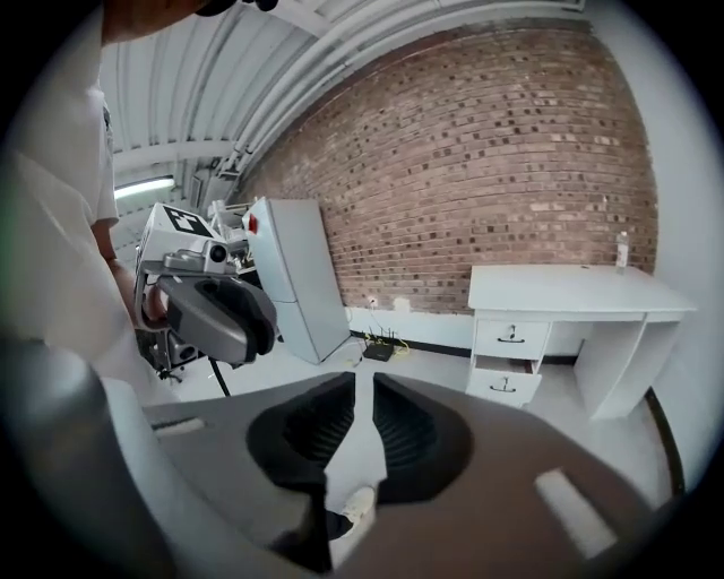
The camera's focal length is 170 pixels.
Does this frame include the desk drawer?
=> Yes.
